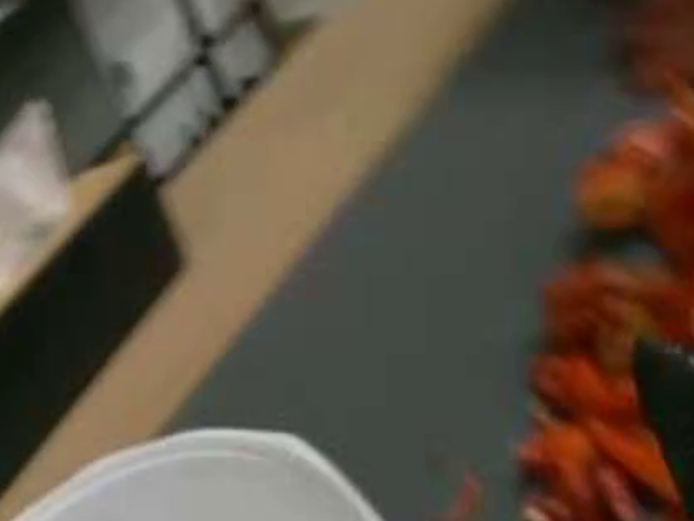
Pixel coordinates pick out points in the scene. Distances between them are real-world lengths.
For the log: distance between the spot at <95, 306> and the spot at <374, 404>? Close to 239 millimetres.
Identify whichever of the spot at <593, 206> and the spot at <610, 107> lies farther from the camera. The spot at <610, 107> is more distant.
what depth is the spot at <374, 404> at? 369 millimetres from the camera.
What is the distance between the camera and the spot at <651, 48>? Looks like 478 millimetres.
